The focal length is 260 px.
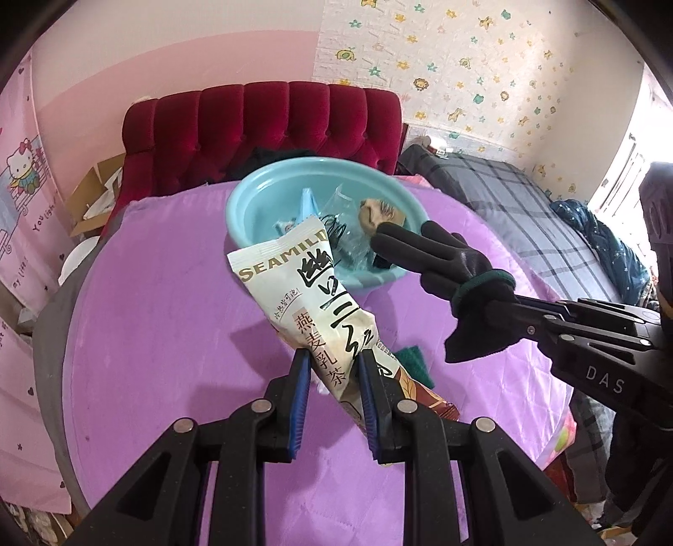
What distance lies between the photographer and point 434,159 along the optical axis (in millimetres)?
1143

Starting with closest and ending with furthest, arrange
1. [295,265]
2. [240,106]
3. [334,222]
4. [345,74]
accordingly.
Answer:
[295,265] → [334,222] → [240,106] → [345,74]

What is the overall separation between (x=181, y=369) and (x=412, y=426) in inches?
10.96

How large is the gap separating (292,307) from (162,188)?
1.081 m

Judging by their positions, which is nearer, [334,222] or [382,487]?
[382,487]

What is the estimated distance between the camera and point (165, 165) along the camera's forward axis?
2.603 feet

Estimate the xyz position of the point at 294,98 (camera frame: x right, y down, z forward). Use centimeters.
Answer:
(-15.3, -78.3, 83.6)

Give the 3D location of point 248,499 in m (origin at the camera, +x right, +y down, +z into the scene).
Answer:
(-0.019, 0.047, 0.042)

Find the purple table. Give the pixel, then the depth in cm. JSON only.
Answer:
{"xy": [168, 335], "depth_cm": 27.5}

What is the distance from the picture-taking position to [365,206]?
347 mm

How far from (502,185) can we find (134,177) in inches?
74.77

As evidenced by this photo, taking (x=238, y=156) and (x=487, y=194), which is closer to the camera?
(x=238, y=156)

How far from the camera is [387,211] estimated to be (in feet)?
1.166

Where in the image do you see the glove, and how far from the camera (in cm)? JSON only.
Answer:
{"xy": [437, 269], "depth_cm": 17.6}

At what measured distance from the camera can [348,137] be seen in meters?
0.986

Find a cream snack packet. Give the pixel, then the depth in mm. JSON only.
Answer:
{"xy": [311, 303], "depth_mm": 120}

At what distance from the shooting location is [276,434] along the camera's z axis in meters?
0.071

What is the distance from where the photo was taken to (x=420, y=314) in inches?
13.85

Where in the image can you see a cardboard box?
(96, 193)

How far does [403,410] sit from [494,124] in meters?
1.977

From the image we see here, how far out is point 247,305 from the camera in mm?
323
